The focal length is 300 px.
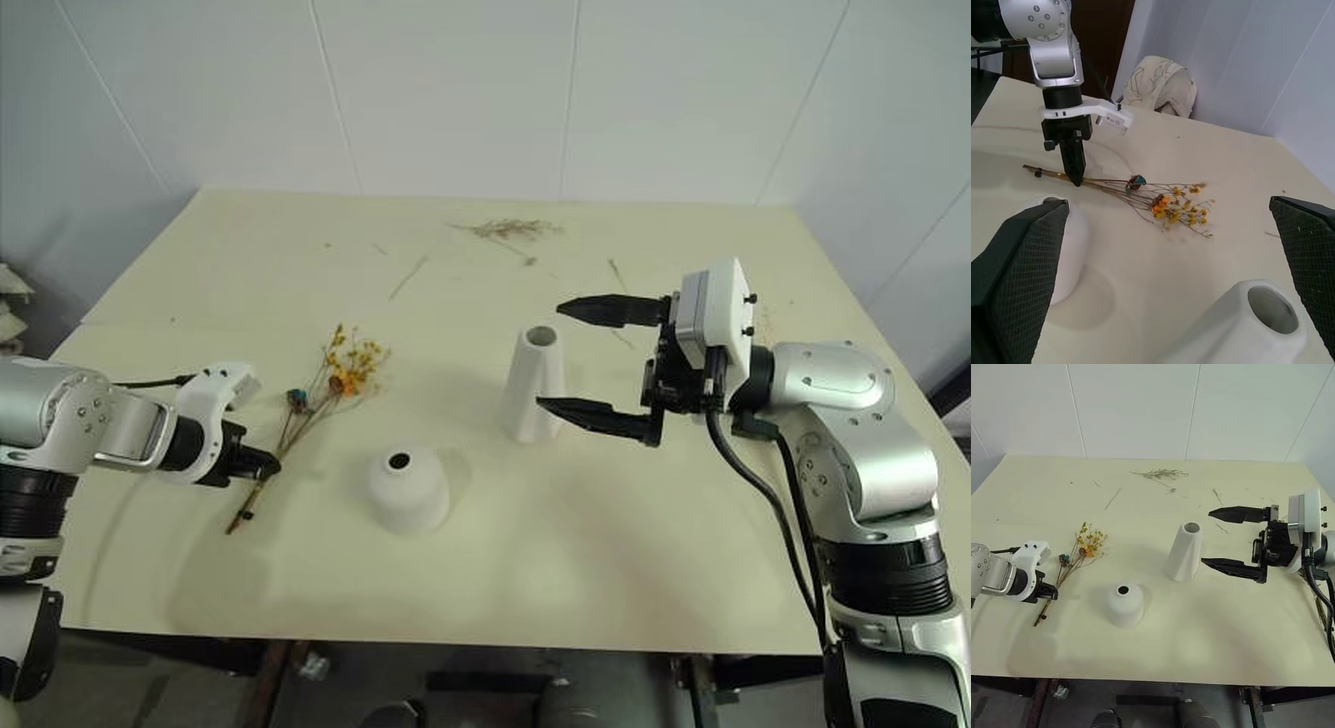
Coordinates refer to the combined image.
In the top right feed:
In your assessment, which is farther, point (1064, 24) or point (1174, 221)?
point (1174, 221)

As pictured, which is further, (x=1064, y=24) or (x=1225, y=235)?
(x=1225, y=235)

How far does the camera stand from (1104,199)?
1.434 feet

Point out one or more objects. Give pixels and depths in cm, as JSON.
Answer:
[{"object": "short white domed vase", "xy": [1073, 251], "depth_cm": 25.2}, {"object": "tall white cone vase", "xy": [1251, 323], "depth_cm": 17.9}]

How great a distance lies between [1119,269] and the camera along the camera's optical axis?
34.1 cm

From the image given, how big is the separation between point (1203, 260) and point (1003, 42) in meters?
0.357

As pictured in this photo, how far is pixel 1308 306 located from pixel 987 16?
0.353m

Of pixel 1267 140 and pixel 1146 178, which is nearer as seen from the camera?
pixel 1146 178

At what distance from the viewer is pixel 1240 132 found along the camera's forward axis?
2.783 feet

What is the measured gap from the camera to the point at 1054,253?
0.292 feet

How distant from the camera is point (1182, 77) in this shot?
4.120ft

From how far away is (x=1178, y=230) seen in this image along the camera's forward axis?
1.407 ft

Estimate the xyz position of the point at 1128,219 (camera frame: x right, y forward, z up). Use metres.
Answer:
(-0.034, 0.417, -0.052)

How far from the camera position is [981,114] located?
0.514 meters

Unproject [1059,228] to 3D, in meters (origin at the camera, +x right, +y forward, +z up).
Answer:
(-0.029, 0.093, -0.015)

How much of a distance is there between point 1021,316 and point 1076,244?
0.192 metres

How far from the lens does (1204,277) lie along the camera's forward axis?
37.3 centimetres

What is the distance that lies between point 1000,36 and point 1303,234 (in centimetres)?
34.3
